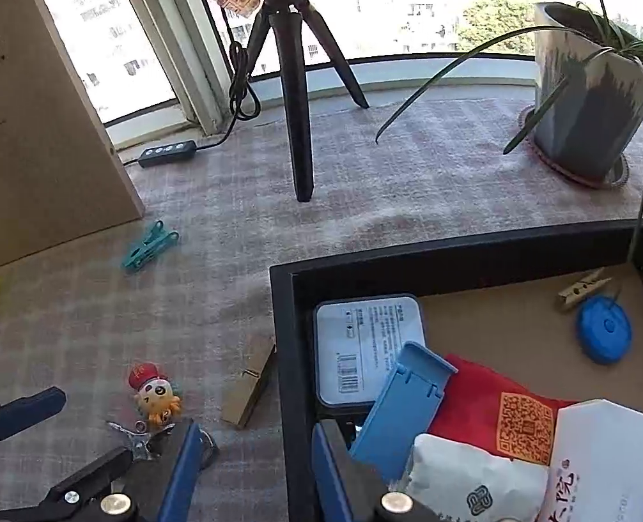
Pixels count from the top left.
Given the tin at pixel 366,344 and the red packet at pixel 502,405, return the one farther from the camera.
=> The tin
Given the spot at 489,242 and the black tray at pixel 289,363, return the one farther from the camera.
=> The spot at 489,242
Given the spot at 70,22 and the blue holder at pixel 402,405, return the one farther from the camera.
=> The spot at 70,22
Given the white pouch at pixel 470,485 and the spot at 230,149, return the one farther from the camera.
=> The spot at 230,149
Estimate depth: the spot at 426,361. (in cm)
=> 20.2 centimeters
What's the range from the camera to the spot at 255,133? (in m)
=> 0.393 meters
